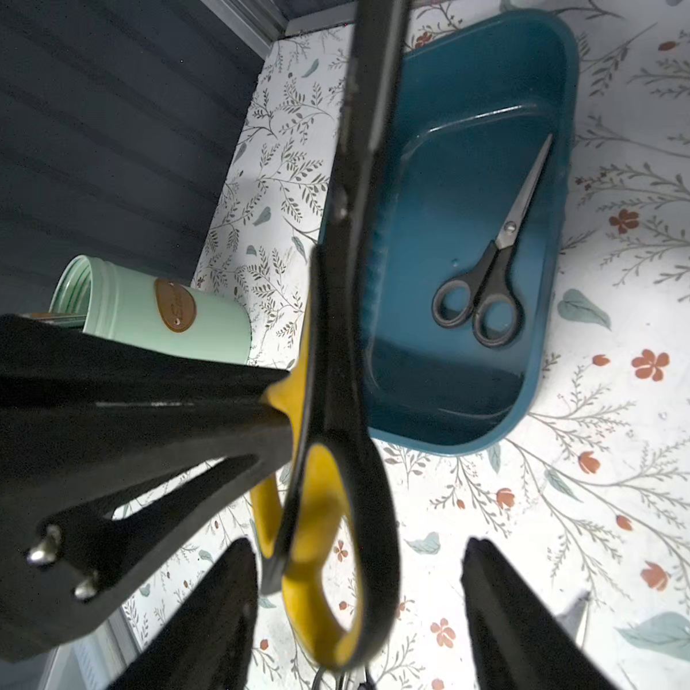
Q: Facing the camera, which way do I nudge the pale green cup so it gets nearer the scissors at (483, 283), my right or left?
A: Left
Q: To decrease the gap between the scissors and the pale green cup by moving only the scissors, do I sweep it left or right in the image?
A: Left
